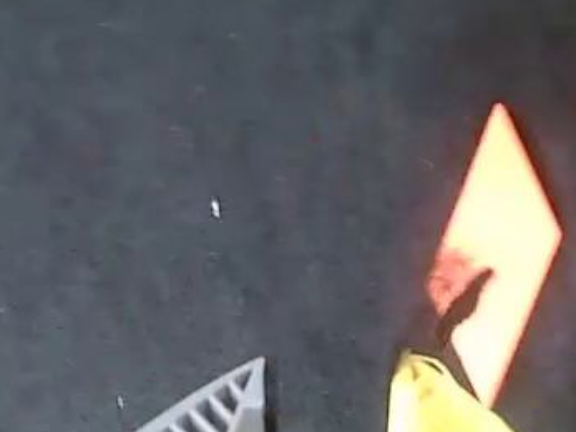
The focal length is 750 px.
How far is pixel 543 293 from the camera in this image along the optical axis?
0.615ft

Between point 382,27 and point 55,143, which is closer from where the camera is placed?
point 382,27

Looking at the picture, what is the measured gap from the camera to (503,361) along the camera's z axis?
0.192 metres

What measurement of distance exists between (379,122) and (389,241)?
0.101 ft

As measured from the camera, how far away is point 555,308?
0.187 m

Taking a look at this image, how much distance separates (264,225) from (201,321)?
0.034 m

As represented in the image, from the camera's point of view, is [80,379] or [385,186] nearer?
[385,186]

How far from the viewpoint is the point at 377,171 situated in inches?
7.65

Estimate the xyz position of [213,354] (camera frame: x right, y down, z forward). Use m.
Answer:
(-0.021, 0.039, 0.212)

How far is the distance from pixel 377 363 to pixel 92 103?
105mm

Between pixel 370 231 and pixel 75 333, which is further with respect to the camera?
pixel 75 333

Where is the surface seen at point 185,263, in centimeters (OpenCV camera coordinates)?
(-2.9, 1.3, 21.1)

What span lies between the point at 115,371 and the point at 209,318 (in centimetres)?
3.5

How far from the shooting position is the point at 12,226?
0.735 feet

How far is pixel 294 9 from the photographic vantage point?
0.639 ft

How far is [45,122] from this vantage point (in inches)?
8.51

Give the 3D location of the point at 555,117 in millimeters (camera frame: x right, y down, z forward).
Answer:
(64, -24, 182)

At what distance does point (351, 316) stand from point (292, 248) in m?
0.024

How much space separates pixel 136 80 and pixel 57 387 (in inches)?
3.72

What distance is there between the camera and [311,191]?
19.9 cm

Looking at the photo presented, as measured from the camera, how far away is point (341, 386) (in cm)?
20.3
